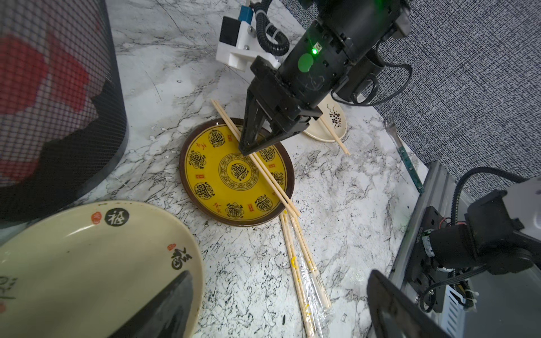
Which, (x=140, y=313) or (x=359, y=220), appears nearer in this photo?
(x=140, y=313)

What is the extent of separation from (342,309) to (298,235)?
9.8cm

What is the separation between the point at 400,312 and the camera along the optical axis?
0.205 ft

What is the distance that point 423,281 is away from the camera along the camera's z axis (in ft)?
0.983

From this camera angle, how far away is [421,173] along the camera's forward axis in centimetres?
47.4

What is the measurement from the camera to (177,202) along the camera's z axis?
0.685 ft

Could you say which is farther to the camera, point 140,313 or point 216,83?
point 216,83

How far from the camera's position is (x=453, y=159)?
1.726ft

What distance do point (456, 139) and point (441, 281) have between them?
0.387 m

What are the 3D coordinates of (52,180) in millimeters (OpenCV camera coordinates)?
(-175, 6, 147)

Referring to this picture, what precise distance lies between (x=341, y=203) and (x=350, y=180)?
5.7 centimetres

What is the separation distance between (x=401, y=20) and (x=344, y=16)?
0.052 m

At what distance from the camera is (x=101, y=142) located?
170 mm

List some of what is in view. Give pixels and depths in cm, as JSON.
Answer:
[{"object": "yellow plate", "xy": [223, 181], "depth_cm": 23.8}]

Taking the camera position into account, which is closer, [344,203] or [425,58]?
[344,203]

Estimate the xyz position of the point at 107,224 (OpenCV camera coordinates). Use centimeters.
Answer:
(-15.2, 4.4, 16.9)

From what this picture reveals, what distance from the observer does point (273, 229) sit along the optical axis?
9.59 inches

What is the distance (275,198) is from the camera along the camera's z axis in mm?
255
